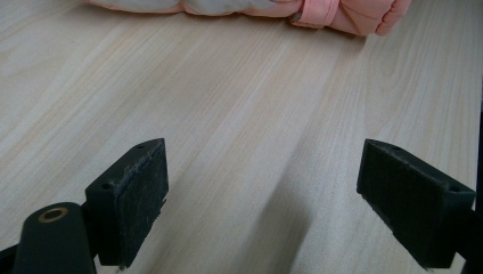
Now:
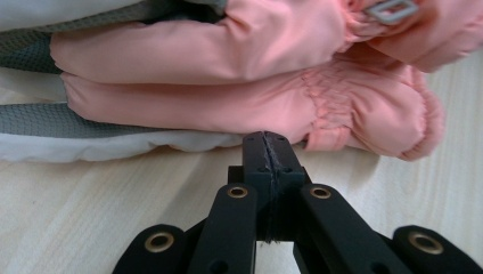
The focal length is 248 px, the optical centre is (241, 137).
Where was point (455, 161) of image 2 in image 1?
[429, 59]
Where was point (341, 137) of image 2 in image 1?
[331, 6]
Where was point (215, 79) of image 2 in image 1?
out of view
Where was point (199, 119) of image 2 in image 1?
out of view
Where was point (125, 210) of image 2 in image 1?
[148, 55]
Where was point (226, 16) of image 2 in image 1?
out of view
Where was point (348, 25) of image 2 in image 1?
out of view
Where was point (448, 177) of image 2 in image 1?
[421, 69]
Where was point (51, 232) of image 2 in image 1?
[87, 62]
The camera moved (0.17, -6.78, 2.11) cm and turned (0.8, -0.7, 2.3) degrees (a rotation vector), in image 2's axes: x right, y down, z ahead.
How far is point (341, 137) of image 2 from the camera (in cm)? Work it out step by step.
Match in image 1: (331, 6)
Lens distortion: small
Without the rotation = (331, 6) rotated by (-0.8, 0.7, -2.3) degrees = (329, 6)
Parallax in y = 6 − 137 = -131 px
Pixels from centre = 6 − 137 = -131 px
Depth = (focal length × move down − pixels from centre × move ahead) / parallax = (248 × (-6.78) − (-131) × 2.11) / (-131) = (-1681.44 − (-276.41)) / (-131) = -1405.03 / (-131) = 10.7 cm
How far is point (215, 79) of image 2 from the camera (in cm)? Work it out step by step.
Match in image 1: out of view, so can't triangulate
Depth ≈ 7.8 cm
